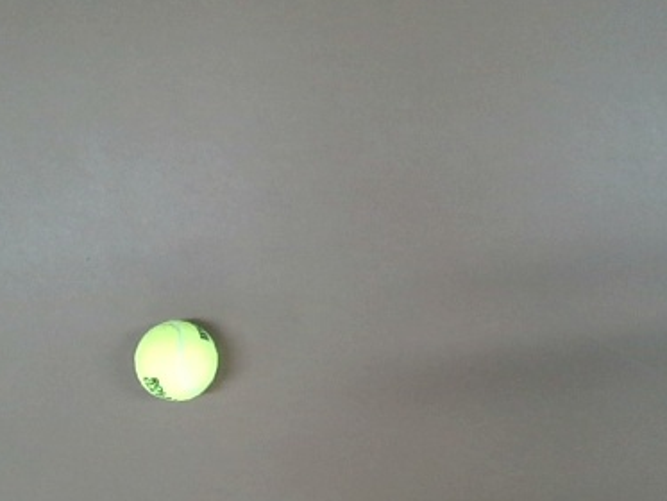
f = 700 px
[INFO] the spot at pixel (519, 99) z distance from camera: 608 mm
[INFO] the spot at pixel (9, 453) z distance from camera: 609 mm
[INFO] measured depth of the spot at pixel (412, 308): 611 mm
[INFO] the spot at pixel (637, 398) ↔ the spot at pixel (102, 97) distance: 539 mm
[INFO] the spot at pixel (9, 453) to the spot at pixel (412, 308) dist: 388 mm
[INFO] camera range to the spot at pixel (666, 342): 614 mm
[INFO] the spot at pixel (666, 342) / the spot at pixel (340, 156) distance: 332 mm
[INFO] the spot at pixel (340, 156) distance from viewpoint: 607 mm
